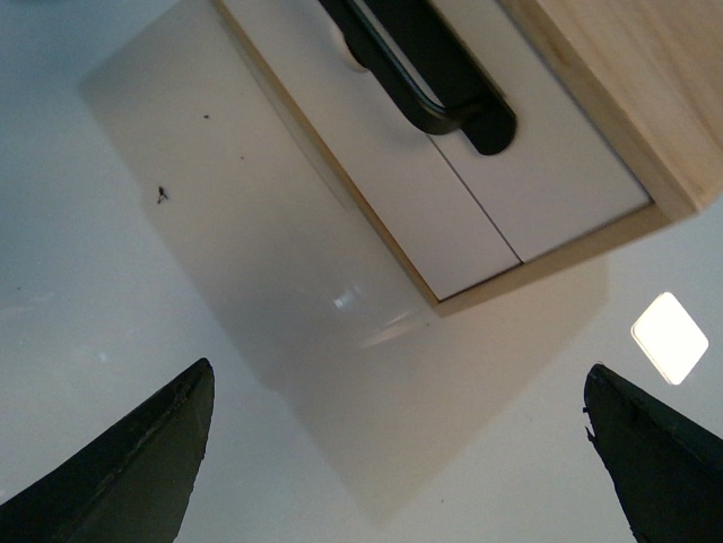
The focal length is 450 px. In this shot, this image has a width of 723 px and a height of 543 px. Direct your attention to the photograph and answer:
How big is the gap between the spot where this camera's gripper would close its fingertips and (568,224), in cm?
14.3

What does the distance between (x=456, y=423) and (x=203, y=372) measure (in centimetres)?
28.8

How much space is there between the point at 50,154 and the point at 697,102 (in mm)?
370

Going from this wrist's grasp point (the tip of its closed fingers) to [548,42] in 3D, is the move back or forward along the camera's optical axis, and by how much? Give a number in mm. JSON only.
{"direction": "forward", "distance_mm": 68}

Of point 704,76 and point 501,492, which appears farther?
point 501,492

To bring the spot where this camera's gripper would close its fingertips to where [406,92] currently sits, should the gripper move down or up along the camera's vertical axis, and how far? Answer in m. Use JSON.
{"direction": "up", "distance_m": 0.102}

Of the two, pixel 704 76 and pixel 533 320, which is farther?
pixel 533 320

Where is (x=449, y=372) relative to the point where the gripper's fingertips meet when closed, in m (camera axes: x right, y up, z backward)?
(0.060, -0.052, -0.251)

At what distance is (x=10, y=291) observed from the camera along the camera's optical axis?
27.9 centimetres

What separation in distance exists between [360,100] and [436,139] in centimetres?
6.3

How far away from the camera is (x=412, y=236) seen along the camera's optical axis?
317 millimetres

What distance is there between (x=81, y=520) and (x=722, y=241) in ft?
2.018

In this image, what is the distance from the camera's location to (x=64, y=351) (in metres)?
0.280

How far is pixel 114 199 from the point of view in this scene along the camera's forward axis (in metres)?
0.310

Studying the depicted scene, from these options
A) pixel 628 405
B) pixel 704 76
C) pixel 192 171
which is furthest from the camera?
pixel 192 171

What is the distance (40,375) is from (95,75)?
21.6 centimetres

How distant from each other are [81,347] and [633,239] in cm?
31.1

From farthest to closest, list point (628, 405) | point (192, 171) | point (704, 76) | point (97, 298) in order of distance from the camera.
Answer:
1. point (192, 171)
2. point (97, 298)
3. point (704, 76)
4. point (628, 405)

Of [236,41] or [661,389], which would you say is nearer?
[236,41]

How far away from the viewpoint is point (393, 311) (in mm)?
348

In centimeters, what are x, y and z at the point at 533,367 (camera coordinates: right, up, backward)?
(14.5, -7.6, -37.7)

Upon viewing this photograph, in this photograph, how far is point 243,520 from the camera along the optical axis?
0.287 meters

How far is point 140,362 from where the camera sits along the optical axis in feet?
0.954

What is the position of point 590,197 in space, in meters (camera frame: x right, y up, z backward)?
(0.096, 0.033, -0.189)

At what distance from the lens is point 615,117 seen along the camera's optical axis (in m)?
0.164

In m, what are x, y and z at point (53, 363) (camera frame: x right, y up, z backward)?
(-0.191, -0.054, -0.276)

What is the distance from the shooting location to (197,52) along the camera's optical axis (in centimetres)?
35.4
